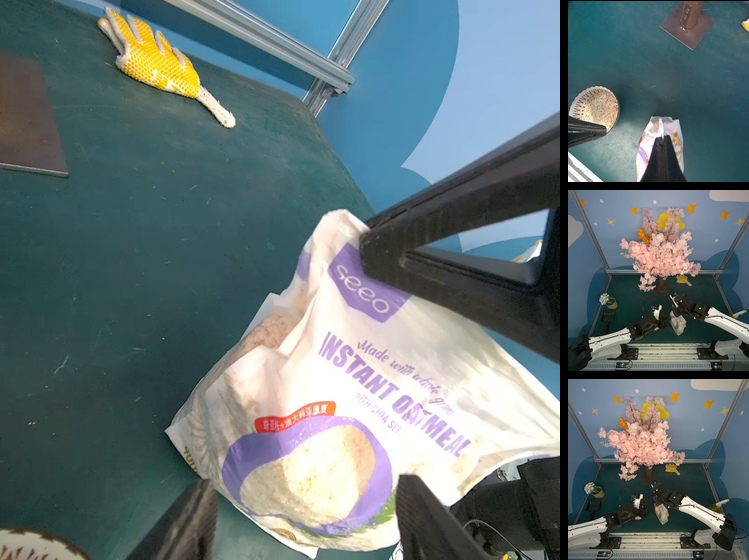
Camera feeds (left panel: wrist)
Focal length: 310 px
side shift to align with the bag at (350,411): 1.8 centimeters right.
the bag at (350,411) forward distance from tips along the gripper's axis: 3.4 centimeters.
